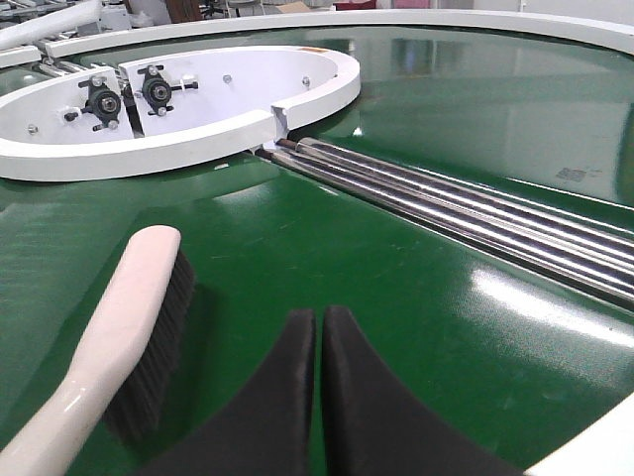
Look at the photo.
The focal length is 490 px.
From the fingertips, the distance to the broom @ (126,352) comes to 16 cm.
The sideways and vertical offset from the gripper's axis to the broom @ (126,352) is 10 cm to the left and 8 cm down.
